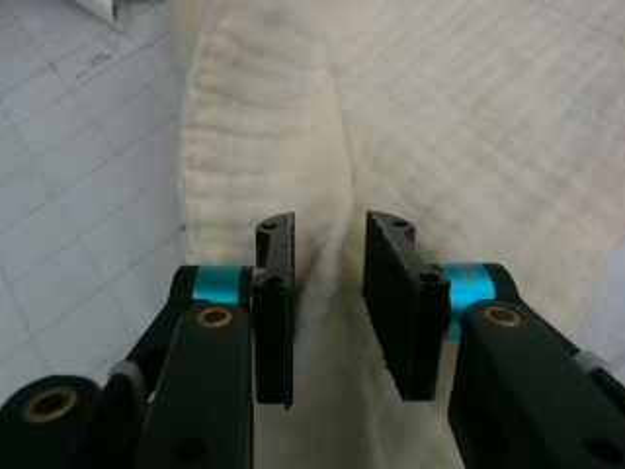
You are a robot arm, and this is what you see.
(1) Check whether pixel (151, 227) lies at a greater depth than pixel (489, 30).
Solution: No.
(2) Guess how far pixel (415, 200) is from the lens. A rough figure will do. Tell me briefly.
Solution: I'd estimate 5 in.
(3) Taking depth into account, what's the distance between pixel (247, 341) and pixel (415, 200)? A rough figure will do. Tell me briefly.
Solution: Roughly 3 in in a straight line.
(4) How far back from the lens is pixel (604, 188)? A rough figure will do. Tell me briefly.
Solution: About 5 in.
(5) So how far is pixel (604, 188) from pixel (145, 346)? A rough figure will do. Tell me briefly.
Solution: 5 in
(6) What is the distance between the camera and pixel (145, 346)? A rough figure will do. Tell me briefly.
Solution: The depth is 3 in.
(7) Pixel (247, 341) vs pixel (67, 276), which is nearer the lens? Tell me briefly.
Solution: Going with pixel (247, 341).
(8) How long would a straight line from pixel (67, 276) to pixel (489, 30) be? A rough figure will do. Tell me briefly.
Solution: Straight line: 6 in.
